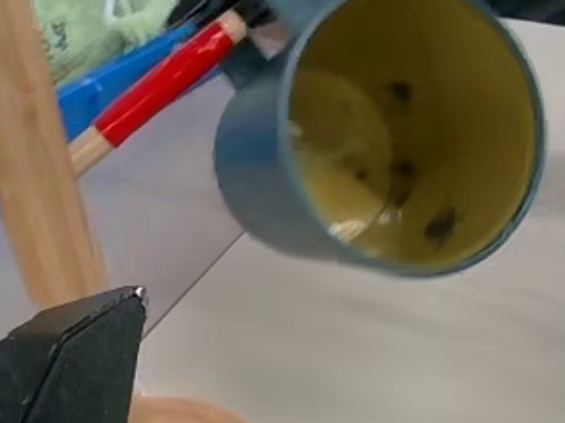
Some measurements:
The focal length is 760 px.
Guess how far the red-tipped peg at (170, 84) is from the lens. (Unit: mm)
Approx. 243 mm.

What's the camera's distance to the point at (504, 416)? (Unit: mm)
Approx. 338 mm.

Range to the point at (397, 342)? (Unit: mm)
Approx. 385 mm.

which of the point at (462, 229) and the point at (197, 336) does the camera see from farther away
The point at (197, 336).

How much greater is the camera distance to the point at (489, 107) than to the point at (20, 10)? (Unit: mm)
Approx. 43 mm.

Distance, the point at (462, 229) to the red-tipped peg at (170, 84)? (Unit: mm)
Approx. 101 mm.

